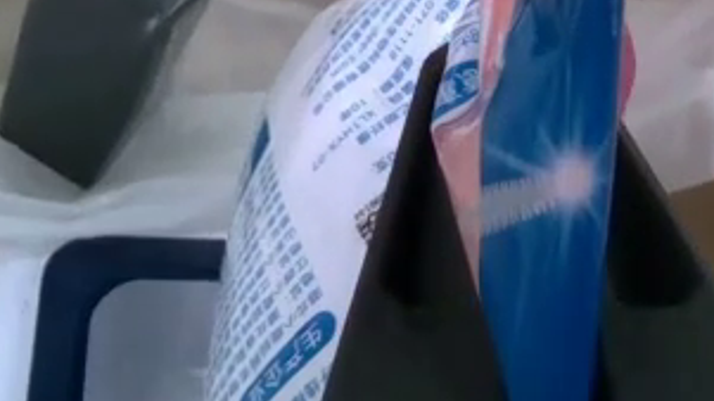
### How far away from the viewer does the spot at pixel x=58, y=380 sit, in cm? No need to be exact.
Approx. 26 centimetres

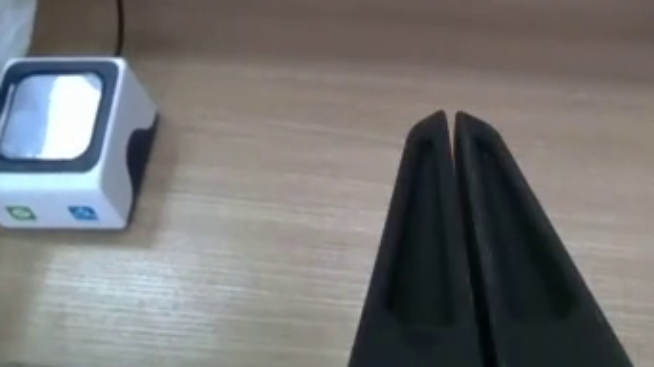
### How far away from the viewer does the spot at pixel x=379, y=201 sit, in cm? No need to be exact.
Approx. 41 centimetres

